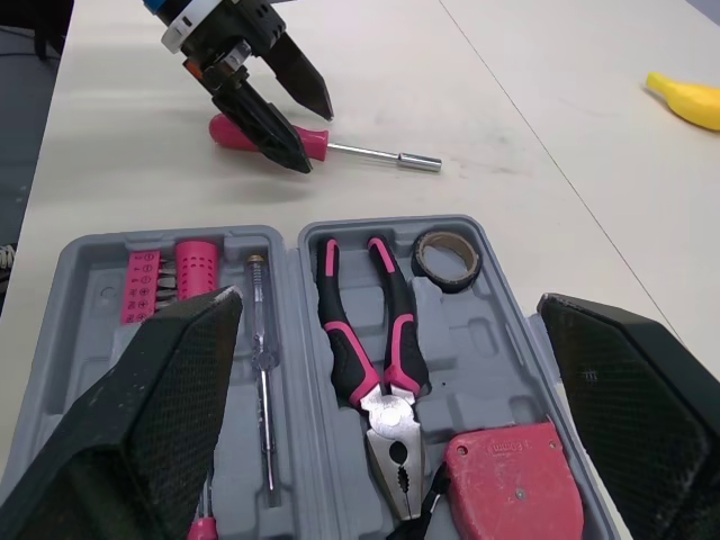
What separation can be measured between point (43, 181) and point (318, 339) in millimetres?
221

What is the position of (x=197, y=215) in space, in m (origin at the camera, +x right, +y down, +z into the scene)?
(-0.106, -0.036, 0.284)

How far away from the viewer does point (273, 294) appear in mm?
238

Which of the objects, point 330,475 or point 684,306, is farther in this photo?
point 684,306

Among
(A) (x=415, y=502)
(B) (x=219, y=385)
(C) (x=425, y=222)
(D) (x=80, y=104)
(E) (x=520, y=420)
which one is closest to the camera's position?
(B) (x=219, y=385)

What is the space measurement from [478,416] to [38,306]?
240mm

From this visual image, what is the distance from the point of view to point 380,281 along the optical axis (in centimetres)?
25.9

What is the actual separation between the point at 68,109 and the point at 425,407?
13.47 inches

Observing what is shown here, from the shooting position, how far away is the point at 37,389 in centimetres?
19.5

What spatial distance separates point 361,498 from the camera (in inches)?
7.41

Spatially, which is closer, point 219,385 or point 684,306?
point 219,385

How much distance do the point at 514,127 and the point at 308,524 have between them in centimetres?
35.9

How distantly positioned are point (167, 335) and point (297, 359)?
0.496ft

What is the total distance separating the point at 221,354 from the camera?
0.087 meters

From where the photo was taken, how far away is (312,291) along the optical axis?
0.246 m

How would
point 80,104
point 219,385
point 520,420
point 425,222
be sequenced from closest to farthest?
point 219,385, point 520,420, point 425,222, point 80,104

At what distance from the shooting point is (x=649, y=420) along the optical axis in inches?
2.55

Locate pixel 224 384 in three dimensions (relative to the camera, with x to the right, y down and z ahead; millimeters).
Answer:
(-27, 23, 88)

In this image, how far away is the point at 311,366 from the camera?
21.8cm

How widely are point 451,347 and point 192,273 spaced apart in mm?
147

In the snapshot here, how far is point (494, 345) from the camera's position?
0.801 feet

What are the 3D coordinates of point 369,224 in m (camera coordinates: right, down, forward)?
(0.006, -0.029, 0.274)

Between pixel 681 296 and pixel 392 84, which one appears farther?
pixel 392 84
